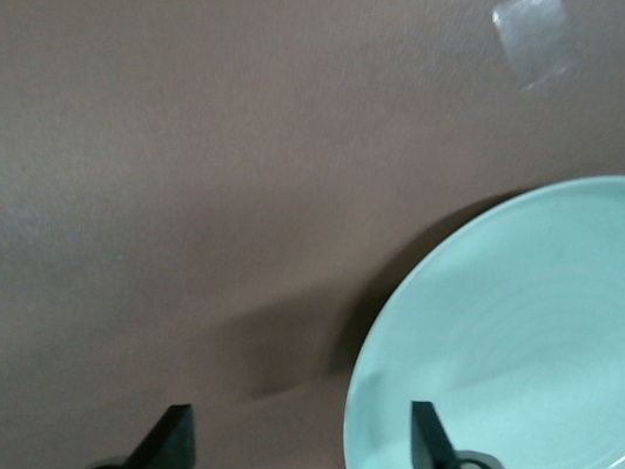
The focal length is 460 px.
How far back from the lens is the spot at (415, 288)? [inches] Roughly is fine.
About 7 in
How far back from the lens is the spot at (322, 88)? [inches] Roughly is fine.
About 6 in
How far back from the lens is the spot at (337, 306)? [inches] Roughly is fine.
About 7 in
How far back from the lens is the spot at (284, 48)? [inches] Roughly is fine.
About 6 in
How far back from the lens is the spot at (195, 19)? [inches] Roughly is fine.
About 6 in
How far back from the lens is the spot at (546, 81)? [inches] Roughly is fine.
About 6 in
